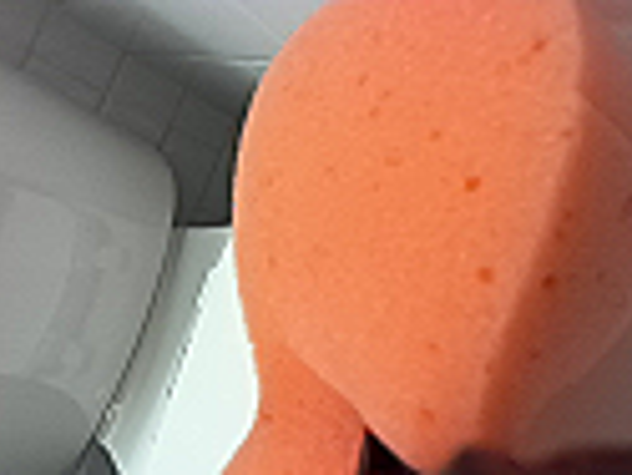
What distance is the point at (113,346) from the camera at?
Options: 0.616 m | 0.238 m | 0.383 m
0.383 m
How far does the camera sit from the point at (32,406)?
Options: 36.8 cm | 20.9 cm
36.8 cm
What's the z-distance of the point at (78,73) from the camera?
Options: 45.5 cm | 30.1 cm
45.5 cm
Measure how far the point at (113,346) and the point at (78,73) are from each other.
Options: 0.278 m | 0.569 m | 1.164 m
0.278 m
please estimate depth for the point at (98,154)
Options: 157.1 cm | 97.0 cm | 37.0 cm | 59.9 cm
37.0 cm
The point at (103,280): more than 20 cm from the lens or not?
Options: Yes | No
Yes
